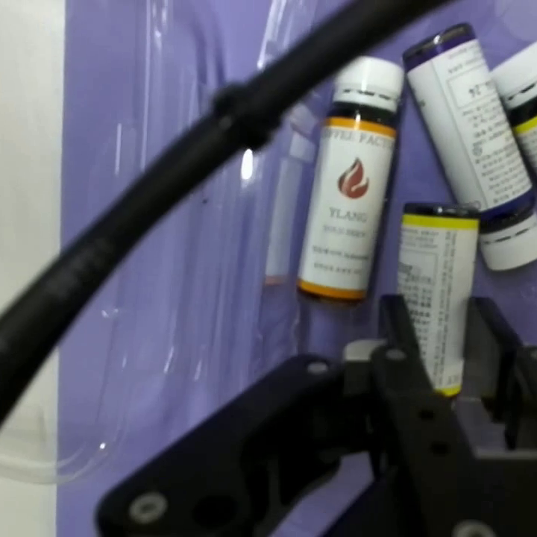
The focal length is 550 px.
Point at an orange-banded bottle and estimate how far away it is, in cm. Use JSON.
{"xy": [359, 131], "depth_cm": 16.7}
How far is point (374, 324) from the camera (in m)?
0.201
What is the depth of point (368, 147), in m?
0.168
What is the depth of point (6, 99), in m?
0.184
